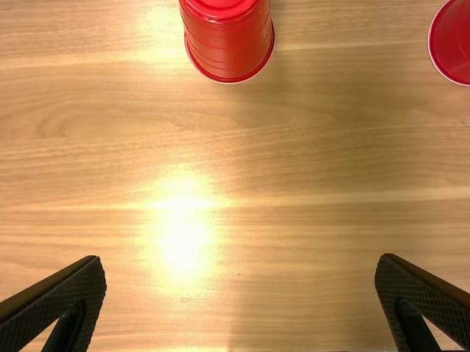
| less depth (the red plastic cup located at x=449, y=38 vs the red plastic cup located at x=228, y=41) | the red plastic cup located at x=228, y=41 |
